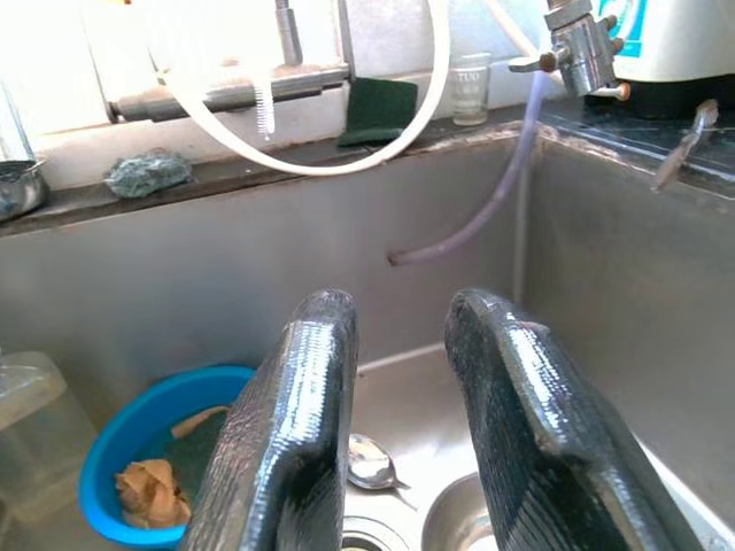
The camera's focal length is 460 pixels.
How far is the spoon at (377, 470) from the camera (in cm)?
37.0
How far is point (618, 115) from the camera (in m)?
0.388
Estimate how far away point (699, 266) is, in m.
0.280
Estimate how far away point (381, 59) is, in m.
0.413
